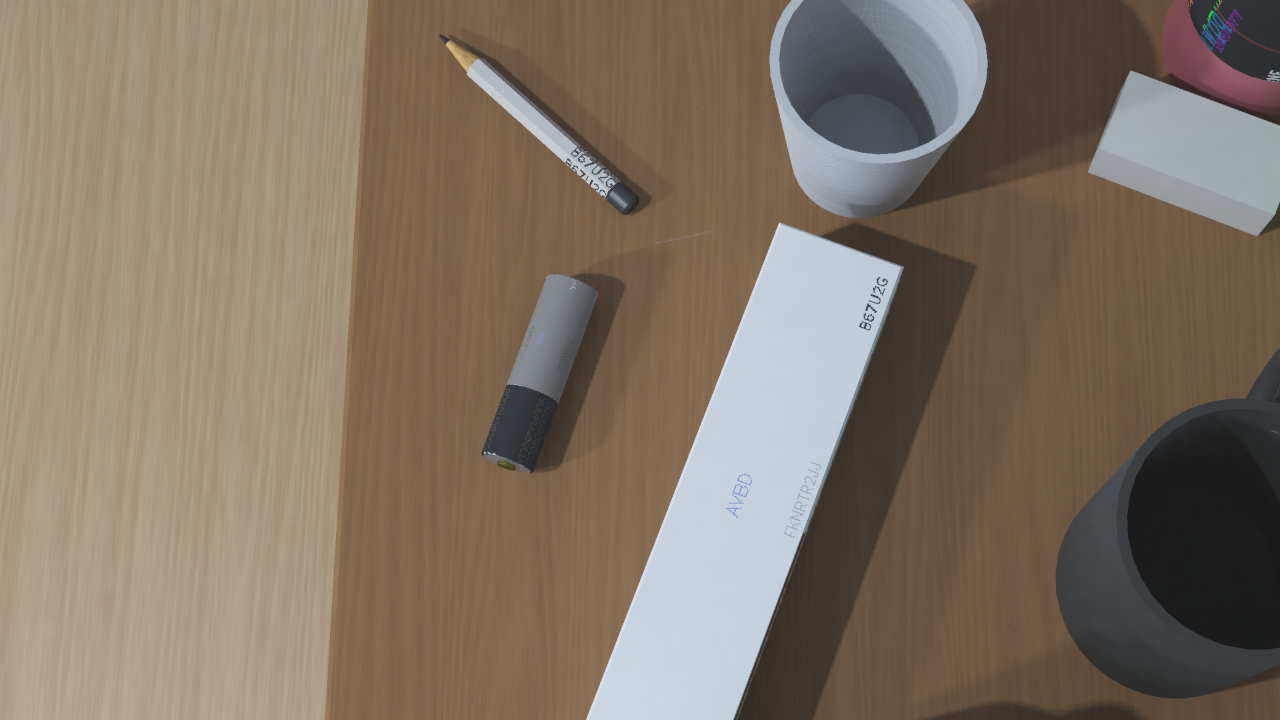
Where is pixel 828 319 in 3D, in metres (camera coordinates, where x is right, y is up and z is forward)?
(0.061, 0.013, 0.682)

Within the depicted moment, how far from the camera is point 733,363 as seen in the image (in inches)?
26.72

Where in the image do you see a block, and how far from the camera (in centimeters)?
(1192, 153), 70.6 centimeters

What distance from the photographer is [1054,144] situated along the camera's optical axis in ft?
2.403

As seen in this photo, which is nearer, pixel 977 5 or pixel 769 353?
pixel 769 353

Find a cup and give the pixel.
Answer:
(873, 95)

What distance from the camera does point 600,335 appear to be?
719mm

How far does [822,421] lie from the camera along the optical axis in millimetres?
673

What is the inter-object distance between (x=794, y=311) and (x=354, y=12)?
1043 mm

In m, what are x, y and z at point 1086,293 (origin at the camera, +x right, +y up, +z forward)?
(0.151, 0.023, 0.719)

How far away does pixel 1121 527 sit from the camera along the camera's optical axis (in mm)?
593

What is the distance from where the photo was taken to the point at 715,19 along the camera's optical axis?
2.452 feet

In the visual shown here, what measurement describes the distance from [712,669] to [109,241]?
1066mm

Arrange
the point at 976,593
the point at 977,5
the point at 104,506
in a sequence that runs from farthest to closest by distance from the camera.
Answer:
the point at 104,506 → the point at 977,5 → the point at 976,593

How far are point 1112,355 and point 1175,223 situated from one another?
52 millimetres

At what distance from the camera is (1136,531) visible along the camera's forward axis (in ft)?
2.275

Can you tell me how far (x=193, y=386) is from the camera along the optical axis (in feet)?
5.193

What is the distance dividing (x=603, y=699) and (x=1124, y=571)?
0.165 metres

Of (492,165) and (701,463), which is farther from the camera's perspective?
(492,165)
